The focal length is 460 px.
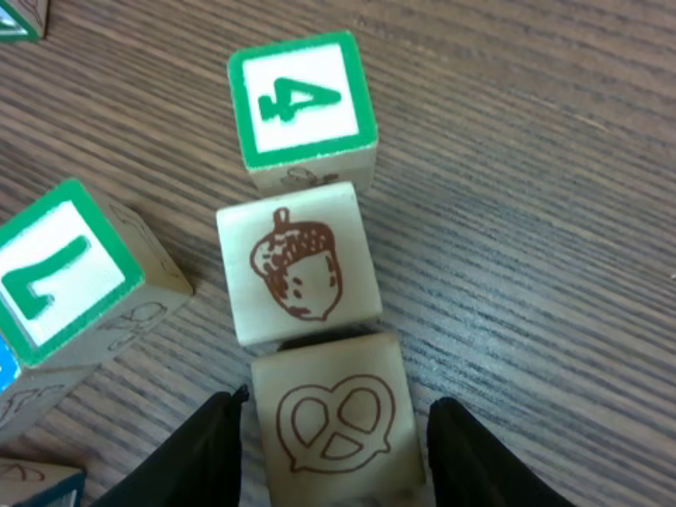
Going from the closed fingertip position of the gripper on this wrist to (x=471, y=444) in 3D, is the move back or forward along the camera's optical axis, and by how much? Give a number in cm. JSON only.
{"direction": "back", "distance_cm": 2.3}

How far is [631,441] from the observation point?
4.40 inches

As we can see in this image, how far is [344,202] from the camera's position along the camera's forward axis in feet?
0.311

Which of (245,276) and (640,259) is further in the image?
(640,259)

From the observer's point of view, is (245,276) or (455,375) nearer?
(245,276)

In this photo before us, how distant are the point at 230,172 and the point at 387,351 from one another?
0.070 meters

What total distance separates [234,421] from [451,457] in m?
0.038

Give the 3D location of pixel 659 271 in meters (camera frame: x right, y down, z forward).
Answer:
(0.086, 0.005, 0.119)

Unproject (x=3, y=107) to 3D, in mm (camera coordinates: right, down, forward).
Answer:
(-99, -43, 135)

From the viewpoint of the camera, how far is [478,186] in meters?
0.125

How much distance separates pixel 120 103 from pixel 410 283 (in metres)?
0.099

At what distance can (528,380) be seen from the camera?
0.378ft

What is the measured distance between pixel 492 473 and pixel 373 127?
0.069 m

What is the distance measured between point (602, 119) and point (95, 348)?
145 mm

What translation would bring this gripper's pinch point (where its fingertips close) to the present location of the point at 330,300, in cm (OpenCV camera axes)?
(-0.3, -2.5, -0.3)

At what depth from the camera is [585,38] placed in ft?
0.436

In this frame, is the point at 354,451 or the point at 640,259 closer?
the point at 354,451

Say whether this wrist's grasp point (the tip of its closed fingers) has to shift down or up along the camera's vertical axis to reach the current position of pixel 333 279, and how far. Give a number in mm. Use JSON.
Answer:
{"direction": "up", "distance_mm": 29}

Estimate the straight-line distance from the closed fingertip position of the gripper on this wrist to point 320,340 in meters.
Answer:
0.018

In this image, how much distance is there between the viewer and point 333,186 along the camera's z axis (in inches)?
3.76

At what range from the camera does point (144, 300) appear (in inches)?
3.93

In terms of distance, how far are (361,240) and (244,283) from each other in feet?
0.083

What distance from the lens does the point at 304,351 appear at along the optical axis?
9.1cm

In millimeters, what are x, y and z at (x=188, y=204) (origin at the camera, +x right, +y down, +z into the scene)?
(-42, -14, 128)

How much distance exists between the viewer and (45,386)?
10.2cm
